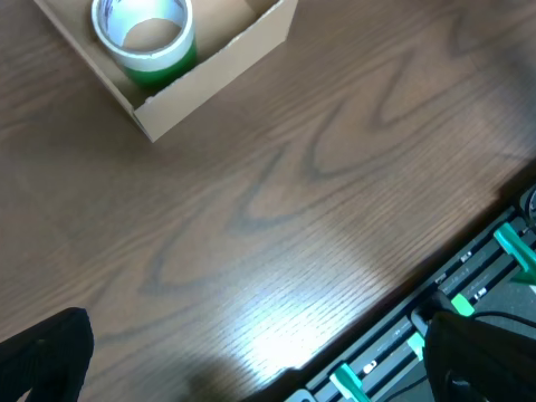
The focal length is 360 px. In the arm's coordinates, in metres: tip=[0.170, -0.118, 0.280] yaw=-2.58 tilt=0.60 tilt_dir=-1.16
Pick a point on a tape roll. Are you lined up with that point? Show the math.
Tape roll: at (155, 67)
Going straight down, the gripper lands at: (227, 270)
Gap right in the picture ≈ -0.072 m
Gap up in the picture ≈ 0.190 m
Picture right, in the arm's axes = (cos(yaw), sin(yaw)) = (cos(-2.58), sin(-2.58)) = (-0.846, -0.533)
Picture up, in the arm's axes = (-sin(yaw), cos(yaw)) = (0.533, -0.846)
Move = gap right × picture right + gap up × picture up = -0.072 × (-0.846, -0.533) + 0.190 × (0.533, -0.846) = (0.162, -0.122) m
New position = tip + move = (0.170, -0.118) + (0.162, -0.122) = (0.332, -0.240) m
Distance to move = √(0.162² + (-0.122)²) = 0.203 m
Lined up (within 0.02 m)? 0.203 ≥ 0.02, so no
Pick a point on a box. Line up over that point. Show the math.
Box: at (255, 26)
Going straight down, the gripper lands at: (227, 270)
Gap right in the picture ≈ 0.018 m
Gap up in the picture ≈ 0.217 m
Picture right, in the arm's axes = (cos(yaw), sin(yaw)) = (cos(-2.58), sin(-2.58)) = (-0.846, -0.533)
Picture up, in the arm's axes = (-sin(yaw), cos(yaw)) = (0.533, -0.846)
Move = gap right × picture right + gap up × picture up = 0.018 × (-0.846, -0.533) + 0.217 × (0.533, -0.846) = (0.100, -0.193) m
New position = tip + move = (0.170, -0.118) + (0.100, -0.193) = (0.270, -0.311) m
Distance to move = √(0.100² + (-0.193)²) = 0.217 m
Lined up before the move (within 0.02 m)? 0.217 ≥ 0.02, so no
